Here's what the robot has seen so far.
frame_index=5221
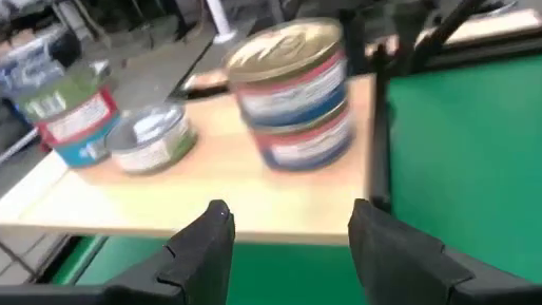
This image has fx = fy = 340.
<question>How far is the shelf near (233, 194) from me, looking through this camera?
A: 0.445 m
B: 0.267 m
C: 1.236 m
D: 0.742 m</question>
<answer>B</answer>
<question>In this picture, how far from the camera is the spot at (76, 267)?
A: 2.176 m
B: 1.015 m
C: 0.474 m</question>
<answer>C</answer>
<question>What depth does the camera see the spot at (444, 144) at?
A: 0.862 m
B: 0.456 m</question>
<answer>B</answer>
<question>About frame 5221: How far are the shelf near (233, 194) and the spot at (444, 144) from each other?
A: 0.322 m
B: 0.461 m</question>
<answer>A</answer>
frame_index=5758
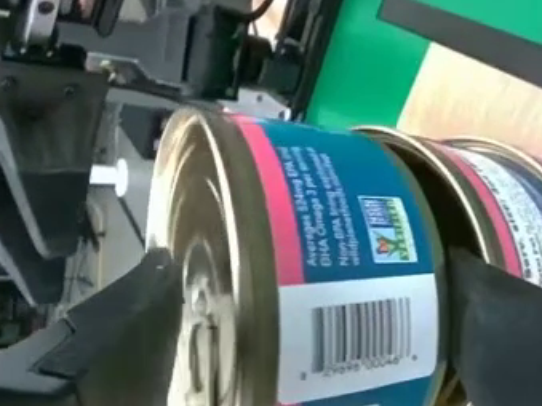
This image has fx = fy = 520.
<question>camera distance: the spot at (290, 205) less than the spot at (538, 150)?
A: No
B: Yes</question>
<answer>B</answer>
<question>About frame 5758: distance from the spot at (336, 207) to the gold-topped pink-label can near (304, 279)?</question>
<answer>0.015 m</answer>
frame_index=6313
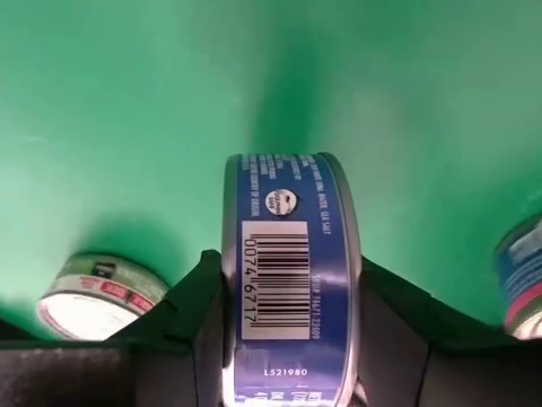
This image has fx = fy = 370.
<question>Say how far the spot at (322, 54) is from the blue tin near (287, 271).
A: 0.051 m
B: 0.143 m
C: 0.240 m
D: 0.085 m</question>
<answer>D</answer>
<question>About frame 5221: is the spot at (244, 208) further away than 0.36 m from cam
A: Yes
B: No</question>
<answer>B</answer>
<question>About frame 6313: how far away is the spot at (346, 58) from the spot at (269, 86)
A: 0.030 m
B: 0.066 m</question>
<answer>A</answer>
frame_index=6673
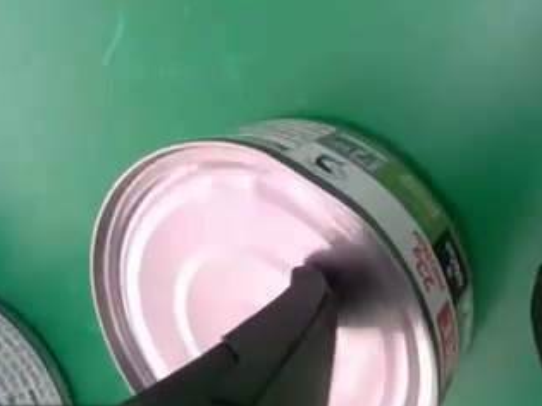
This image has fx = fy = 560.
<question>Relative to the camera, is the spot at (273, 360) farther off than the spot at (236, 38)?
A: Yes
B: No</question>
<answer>B</answer>
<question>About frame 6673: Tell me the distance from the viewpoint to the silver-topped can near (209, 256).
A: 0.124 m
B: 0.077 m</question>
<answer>A</answer>
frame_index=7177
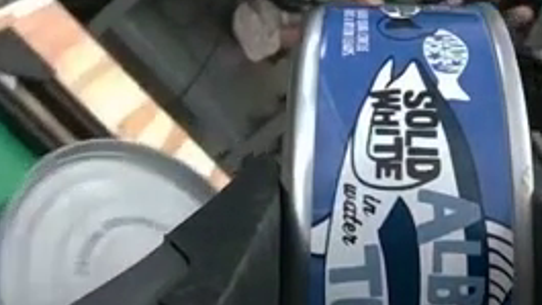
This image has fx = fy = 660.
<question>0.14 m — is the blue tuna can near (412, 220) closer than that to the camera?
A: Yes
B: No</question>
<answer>A</answer>
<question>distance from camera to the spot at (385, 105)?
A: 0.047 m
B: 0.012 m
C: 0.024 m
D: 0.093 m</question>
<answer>D</answer>
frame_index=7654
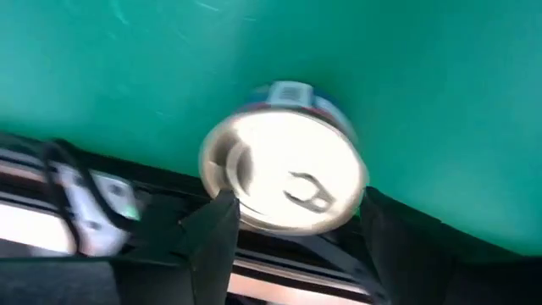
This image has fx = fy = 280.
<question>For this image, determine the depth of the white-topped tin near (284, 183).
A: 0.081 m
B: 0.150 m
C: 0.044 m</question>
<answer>B</answer>
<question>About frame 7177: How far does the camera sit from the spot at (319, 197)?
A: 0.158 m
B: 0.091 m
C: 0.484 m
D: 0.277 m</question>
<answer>B</answer>
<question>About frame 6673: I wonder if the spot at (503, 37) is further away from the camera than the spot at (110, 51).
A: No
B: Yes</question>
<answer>A</answer>
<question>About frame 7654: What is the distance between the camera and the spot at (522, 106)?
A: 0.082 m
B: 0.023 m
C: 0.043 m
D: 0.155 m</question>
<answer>D</answer>
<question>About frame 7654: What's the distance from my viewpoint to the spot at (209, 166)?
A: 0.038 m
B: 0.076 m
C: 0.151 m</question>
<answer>C</answer>
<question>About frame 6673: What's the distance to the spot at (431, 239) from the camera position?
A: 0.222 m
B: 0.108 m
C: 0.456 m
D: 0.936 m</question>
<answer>B</answer>
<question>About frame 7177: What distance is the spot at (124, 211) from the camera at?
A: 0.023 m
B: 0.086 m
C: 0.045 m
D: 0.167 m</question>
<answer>D</answer>
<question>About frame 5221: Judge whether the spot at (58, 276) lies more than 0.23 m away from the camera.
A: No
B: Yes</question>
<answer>B</answer>
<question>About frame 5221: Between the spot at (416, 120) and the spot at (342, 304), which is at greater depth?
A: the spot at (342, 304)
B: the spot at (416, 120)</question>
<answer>B</answer>
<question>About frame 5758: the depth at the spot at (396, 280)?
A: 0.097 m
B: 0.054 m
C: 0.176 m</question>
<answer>A</answer>
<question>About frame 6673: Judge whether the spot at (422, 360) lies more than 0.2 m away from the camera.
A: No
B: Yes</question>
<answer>A</answer>
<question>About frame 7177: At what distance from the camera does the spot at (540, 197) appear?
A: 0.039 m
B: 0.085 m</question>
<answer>B</answer>
